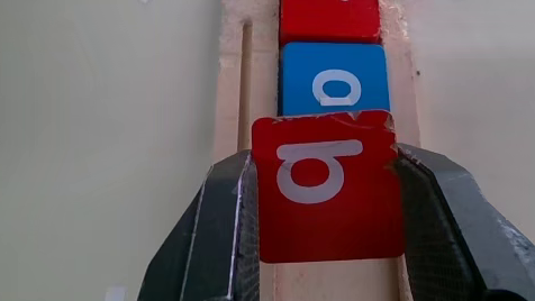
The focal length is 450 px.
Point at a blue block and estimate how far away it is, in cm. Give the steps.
Pixel: (328, 76)
Edge pixels: (281, 79), (387, 79)
Size in pixels = 387 - 281 = 106 px
True size ≈ 3.0 cm
Distance = focal length × true size / size in pixels = 450 × 3.0 / 106 = 12.7 cm
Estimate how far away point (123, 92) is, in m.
0.135
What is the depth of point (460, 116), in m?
0.132
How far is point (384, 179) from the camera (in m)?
0.091
